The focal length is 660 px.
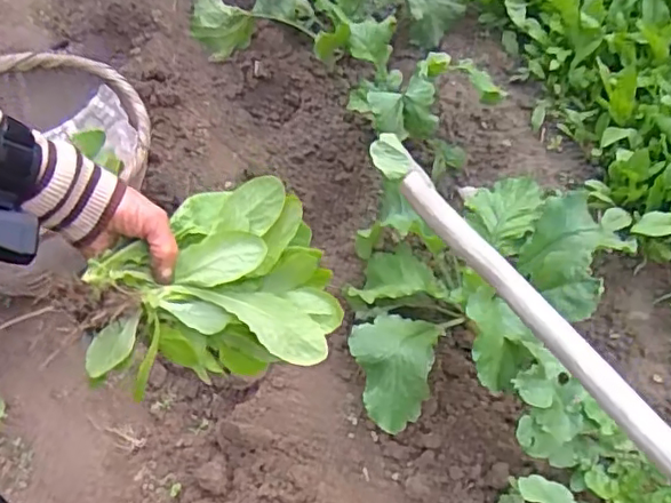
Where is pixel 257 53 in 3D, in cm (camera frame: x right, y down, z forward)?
(-16.2, -41.3, 137.8)

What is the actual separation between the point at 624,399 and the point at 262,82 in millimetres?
967

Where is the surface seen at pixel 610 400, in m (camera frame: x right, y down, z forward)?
(0.268, 0.145, 0.644)

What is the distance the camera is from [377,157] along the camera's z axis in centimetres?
106.2

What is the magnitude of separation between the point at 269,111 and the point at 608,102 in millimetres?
642

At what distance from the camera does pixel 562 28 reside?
1229mm

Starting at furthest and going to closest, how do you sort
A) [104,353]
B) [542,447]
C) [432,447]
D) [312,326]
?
[432,447] > [542,447] > [312,326] > [104,353]

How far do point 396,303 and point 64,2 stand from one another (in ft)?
3.53

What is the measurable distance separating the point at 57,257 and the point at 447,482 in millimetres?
660

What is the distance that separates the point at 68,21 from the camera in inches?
57.63

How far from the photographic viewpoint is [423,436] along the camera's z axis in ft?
3.15

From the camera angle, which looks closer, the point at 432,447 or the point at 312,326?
the point at 312,326

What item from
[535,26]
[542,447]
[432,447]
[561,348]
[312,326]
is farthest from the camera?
[535,26]

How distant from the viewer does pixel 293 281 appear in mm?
547

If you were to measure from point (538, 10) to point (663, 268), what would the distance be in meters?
0.55

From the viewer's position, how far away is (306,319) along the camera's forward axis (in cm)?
54.6

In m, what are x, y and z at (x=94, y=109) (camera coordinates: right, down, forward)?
(-0.420, -0.248, 1.153)

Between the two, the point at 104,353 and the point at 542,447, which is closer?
the point at 104,353

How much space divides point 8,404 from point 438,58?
2.969ft

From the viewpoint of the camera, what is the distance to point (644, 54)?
4.063 ft

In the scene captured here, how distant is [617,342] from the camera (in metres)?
1.03

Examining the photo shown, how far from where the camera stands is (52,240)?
97.6 cm
